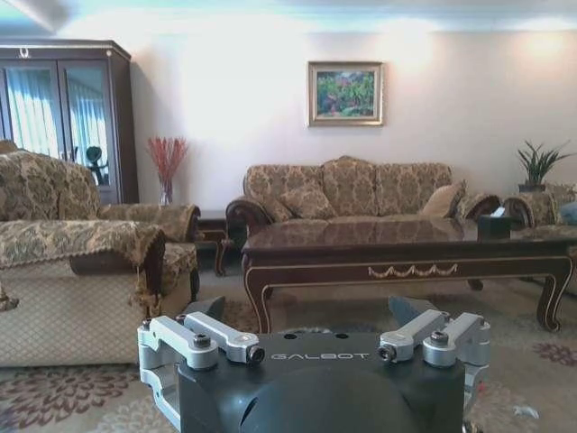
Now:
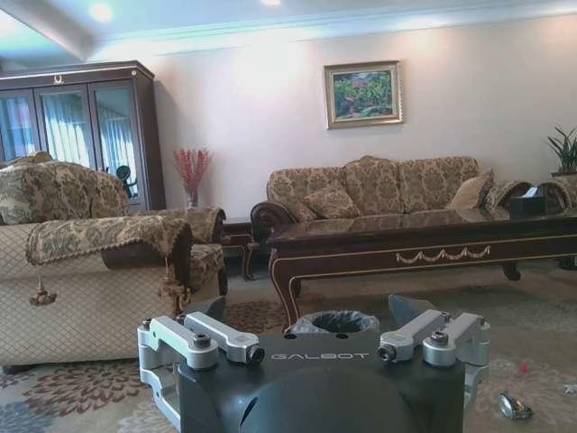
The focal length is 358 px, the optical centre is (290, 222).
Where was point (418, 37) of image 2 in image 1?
[404, 40]
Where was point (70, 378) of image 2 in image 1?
[31, 384]
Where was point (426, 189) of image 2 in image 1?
[401, 194]
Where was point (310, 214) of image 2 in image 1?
[286, 213]
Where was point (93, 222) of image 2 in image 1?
[61, 225]
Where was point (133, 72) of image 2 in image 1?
[108, 52]
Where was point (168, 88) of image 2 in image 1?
[145, 71]
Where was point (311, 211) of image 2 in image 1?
[287, 210]
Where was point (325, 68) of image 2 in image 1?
[310, 63]
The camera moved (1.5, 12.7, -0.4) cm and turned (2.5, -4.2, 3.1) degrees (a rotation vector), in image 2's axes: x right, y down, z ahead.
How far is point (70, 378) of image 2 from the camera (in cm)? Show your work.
Match in image 1: (31, 384)
Lens distortion: small
With the camera's turn undone = (31, 384) rotated by (-2.5, 4.2, -3.1) degrees = (73, 408)
Shift in y = 408 - 378 = 30 px
Pixels from centre = 408 - 222 = 186 px
Depth = (focal length · move down - pixels from centre · move ahead) / shift = (358 · 12.7 - 186 · (-0.4)) / 30 = (4546.6 - (-74.4)) / 30 = 4621 / 30 = 154.0 cm
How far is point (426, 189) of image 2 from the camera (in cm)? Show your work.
Match in image 1: (401, 194)
Lens distortion: small
With the camera's turn undone = (401, 194) rotated by (-2.5, 4.2, -3.1) degrees = (429, 202)
Shift in y = 202 - 189 = 13 px
Pixels from centre = 202 - 222 = -20 px
Depth = (focal length · move down - pixels from centre · move ahead) / shift = (358 · 12.7 - (-20) · (-0.4)) / 13 = (4546.6 - 8) / 13 = 4538.6 / 13 = 349.1 cm
